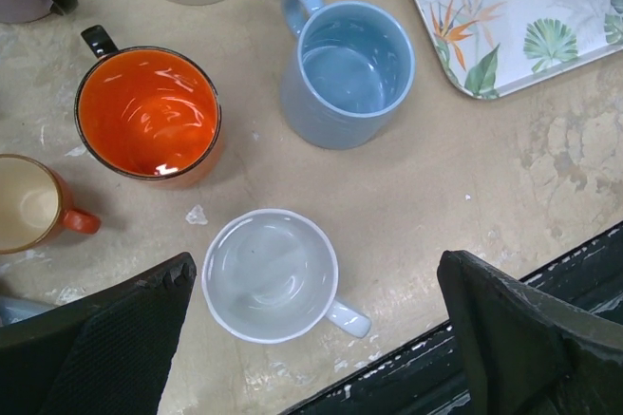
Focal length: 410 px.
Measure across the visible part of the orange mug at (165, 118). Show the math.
True size ~ 9.0 cm
Endpoints: (79, 89), (221, 138)
Size in pixels = sqrt((221 - 79)**2 + (138 - 89)**2) = 150 px
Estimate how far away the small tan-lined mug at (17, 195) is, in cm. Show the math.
True size ~ 6.4 cm
Endpoints: (7, 154), (30, 247)
Size in pixels = sqrt((30 - 7)**2 + (247 - 154)**2) = 96 px
Depth = focal length * true size / size in pixels = 410 * 6.4 / 96 = 27.3 cm
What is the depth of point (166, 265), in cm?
13.0
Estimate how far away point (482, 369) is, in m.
0.122
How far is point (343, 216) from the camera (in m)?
0.371
